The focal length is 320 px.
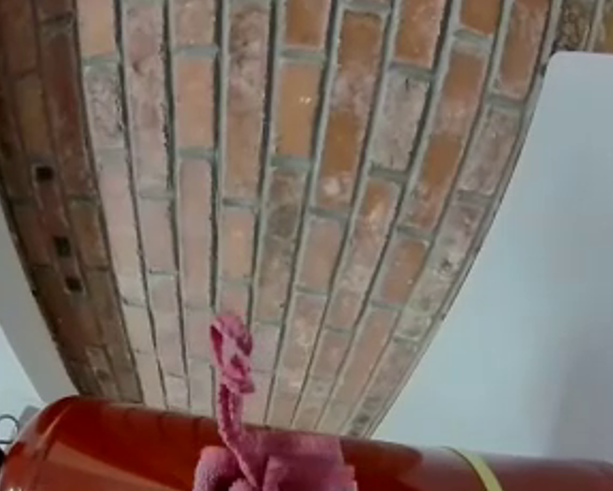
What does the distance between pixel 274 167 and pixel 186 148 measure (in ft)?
0.37

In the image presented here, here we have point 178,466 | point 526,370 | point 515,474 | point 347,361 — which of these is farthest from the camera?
point 347,361

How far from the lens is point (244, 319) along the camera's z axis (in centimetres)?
52.1

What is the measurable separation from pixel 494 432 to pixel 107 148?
595 millimetres

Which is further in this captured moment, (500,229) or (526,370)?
(500,229)

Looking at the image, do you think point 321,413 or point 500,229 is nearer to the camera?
point 500,229

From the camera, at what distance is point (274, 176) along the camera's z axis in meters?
0.43

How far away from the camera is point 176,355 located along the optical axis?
556 mm

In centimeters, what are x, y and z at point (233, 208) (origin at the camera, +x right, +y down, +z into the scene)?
(-9.5, -5.3, 44.4)

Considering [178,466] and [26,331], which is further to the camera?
[26,331]

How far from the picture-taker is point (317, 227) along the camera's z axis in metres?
0.46

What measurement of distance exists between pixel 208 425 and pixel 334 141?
35.5cm

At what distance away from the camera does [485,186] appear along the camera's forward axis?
1.411ft

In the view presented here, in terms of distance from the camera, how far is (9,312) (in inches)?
14.52

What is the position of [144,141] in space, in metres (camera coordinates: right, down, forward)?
(-0.199, -0.145, 0.402)

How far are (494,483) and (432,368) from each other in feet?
1.28

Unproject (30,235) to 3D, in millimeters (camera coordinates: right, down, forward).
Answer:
(-447, -53, 438)

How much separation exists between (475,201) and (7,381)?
799 mm

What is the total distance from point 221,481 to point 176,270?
44.1cm

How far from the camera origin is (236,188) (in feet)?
1.42

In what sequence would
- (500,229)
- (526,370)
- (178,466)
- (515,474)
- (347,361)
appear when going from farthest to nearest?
(347,361), (500,229), (526,370), (515,474), (178,466)

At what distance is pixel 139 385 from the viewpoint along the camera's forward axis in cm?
59.4

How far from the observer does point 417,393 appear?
52.1cm
